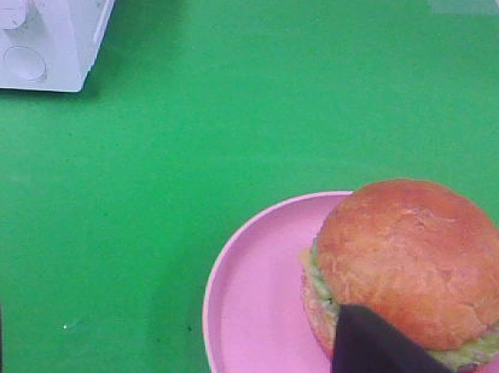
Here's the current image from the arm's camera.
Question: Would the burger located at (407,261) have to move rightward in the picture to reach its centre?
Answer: No.

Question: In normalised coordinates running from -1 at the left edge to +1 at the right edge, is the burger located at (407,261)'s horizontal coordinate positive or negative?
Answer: Positive.

